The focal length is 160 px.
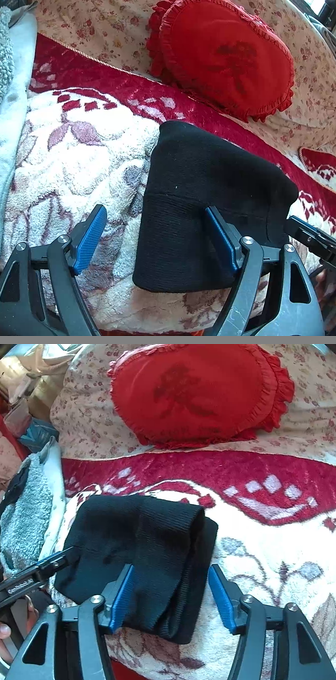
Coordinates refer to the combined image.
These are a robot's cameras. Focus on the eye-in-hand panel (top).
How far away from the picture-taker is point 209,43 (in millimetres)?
248

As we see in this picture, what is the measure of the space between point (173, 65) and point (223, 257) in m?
0.356

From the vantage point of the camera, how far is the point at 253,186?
150 mm

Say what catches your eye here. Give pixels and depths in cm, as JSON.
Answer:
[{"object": "black pants", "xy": [211, 191], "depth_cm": 13.1}, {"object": "red heart-shaped cushion", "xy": [223, 56], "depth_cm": 26.6}]

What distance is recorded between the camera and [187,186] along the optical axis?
0.402ft

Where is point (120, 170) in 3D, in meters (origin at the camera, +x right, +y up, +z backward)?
(-0.049, -0.003, -0.158)

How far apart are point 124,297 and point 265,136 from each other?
0.499 metres

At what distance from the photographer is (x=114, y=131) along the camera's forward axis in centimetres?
18.5

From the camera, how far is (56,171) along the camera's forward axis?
142 millimetres

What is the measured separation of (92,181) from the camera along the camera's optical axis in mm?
151

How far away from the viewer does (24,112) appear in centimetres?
15.3

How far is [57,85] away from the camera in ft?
0.696

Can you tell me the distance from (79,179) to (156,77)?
33.2 centimetres

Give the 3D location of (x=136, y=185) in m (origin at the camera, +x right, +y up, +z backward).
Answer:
(-0.032, -0.018, -0.159)

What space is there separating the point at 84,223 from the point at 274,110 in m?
0.546

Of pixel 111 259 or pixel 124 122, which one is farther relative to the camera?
pixel 124 122

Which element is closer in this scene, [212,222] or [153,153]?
[212,222]

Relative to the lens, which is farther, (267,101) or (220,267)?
(267,101)
